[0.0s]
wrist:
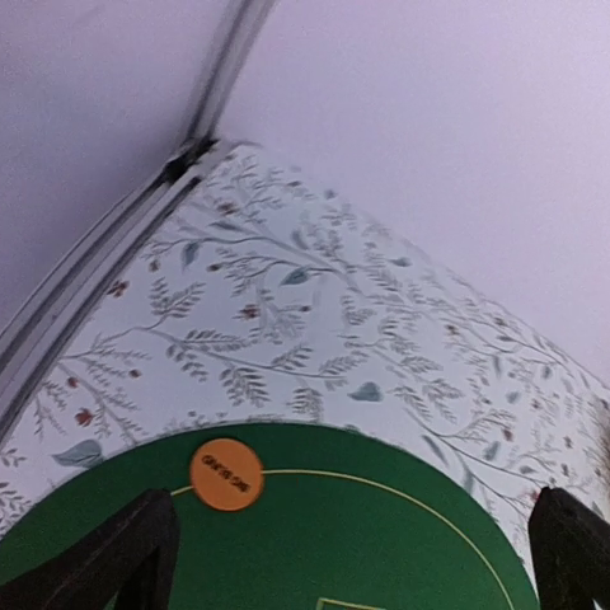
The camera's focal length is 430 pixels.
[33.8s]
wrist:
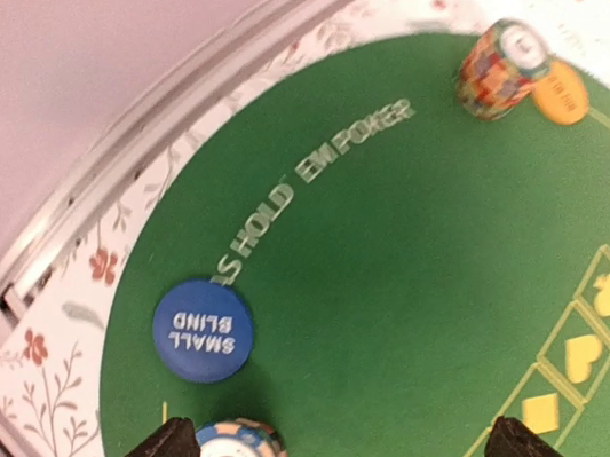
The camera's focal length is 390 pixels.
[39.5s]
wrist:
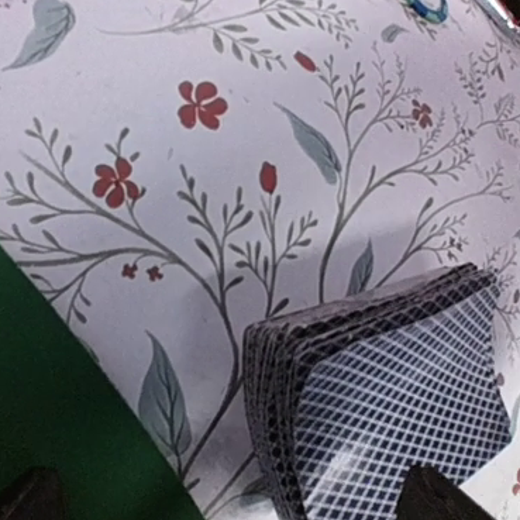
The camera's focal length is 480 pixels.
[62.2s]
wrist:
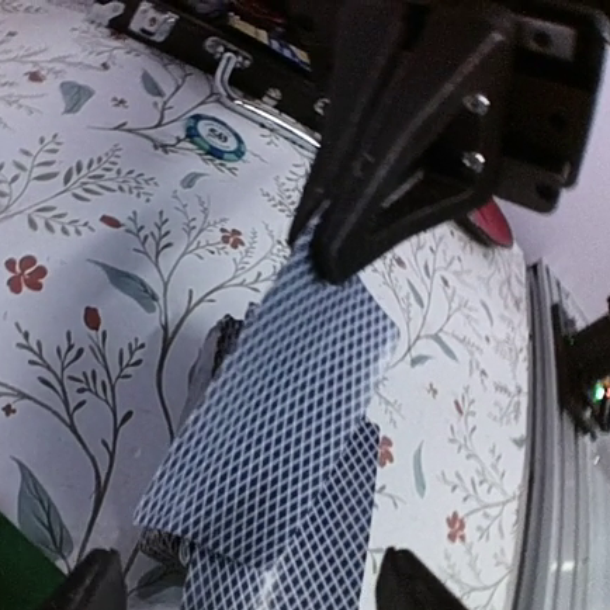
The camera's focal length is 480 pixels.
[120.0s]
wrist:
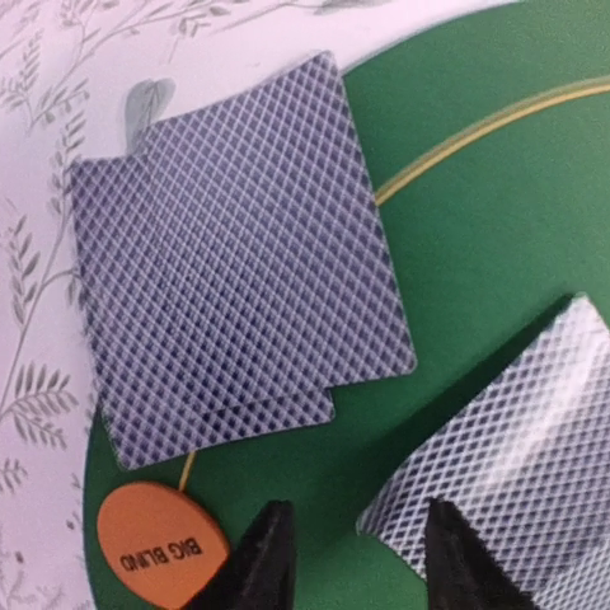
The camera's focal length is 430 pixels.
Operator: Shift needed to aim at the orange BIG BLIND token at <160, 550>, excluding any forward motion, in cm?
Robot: Adjust 6.3 centimetres to the left and 3.2 centimetres down.
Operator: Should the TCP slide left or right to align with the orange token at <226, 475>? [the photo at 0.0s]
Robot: For the orange token at <226, 475>, it's left.
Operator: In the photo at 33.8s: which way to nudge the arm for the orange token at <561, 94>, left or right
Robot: Right, I think.
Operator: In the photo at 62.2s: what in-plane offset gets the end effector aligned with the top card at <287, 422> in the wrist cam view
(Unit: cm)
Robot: Approximately 0.9 centimetres to the right and 1.7 centimetres up.
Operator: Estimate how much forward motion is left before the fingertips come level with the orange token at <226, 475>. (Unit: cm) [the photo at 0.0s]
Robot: I'd say 12.0 centimetres.
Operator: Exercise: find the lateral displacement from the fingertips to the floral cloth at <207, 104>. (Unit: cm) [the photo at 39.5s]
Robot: Something like 0.7 centimetres to the left.
